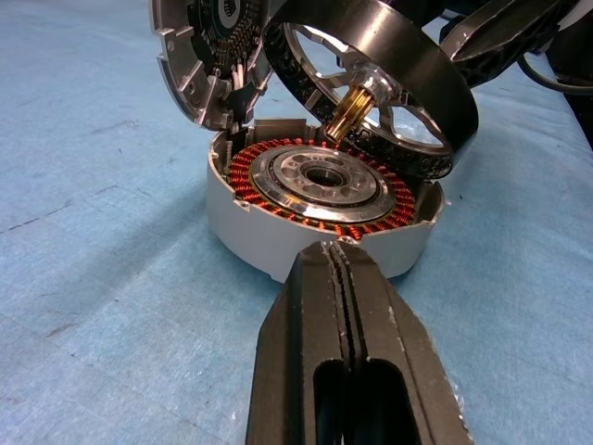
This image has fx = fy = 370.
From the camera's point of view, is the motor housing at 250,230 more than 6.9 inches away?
No.
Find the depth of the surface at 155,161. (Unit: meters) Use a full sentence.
Looking through the camera, the surface at 155,161 is about 0.192 meters away.
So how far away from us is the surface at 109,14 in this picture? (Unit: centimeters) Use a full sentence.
The range from the camera to the surface at 109,14 is 40.7 centimeters.
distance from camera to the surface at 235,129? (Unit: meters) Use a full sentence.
The camera is separated from the surface at 235,129 by 0.159 meters.
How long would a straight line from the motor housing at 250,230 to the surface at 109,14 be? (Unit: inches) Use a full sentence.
Taking depth into account, the motor housing at 250,230 and the surface at 109,14 are 16.5 inches apart.
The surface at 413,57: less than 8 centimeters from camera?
No.
